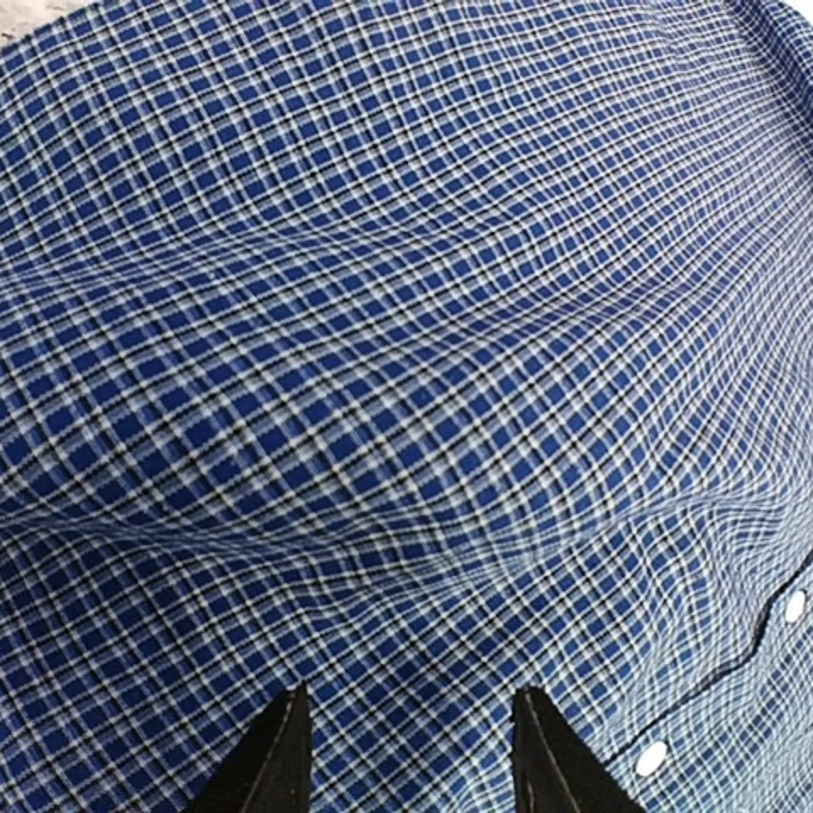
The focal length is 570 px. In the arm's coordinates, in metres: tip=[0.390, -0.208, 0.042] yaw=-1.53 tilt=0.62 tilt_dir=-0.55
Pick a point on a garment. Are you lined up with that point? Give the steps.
Garment: pixel (419, 363)
Spot straight below the gripper: (381, 682)
Offset right in the image: about 0.006 m
Offset up in the image: about 0.064 m
Image right, in the arm's axes = (cos(yaw), sin(yaw)) = (cos(-1.53), sin(-1.53)) = (0.041, -0.999)
Image up, in the arm's axes = (-sin(yaw), cos(yaw)) = (0.999, 0.041)
Move = offset right * image right + offset up * image up = 0.006 * (0.041, -0.999) + 0.064 * (0.999, 0.041) = (0.064, -0.003) m
New position = tip + move = (0.390, -0.208) + (0.064, -0.003) = (0.454, -0.211) m
Length of the move = sqrt(0.064^2 + (-0.003)^2) = 0.064 m
Lined up (within 0.02 m)? 0.064 >= 0.02, so no
